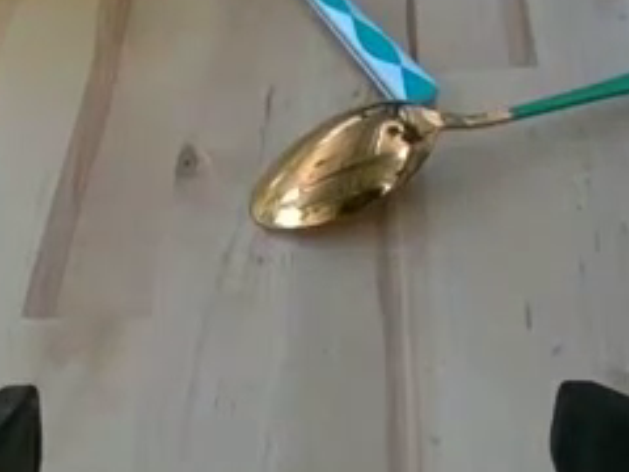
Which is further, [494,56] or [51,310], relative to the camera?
[494,56]

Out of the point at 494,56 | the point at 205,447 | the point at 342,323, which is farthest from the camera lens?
the point at 494,56

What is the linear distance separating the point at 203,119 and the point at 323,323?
4.06 inches

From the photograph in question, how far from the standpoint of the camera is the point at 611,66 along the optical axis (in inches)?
12.73

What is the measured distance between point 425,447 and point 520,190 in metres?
0.098

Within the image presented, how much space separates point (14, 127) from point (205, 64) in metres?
0.080

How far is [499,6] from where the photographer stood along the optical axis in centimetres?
34.8

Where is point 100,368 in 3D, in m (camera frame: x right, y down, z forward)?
(-0.066, 0.041, 0.255)

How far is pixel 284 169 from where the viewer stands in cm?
29.2

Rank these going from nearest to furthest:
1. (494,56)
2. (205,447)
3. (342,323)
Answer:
1. (205,447)
2. (342,323)
3. (494,56)

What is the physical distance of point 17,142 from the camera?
1.049ft

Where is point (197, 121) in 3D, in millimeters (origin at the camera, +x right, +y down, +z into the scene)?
(-45, -43, 320)

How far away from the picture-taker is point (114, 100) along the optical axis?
13.02 inches

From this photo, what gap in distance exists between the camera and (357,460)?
233mm

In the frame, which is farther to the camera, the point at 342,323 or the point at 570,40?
the point at 570,40

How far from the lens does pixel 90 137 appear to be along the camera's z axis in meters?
0.319

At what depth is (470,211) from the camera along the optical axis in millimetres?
285

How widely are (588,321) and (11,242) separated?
190 mm

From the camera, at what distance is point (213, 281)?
0.897 feet

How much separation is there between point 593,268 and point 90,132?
18.5cm

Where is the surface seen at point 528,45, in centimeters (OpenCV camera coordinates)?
(7.9, -7.1, 33.3)

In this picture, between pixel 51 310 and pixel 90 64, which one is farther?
pixel 90 64

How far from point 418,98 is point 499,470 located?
0.136 metres
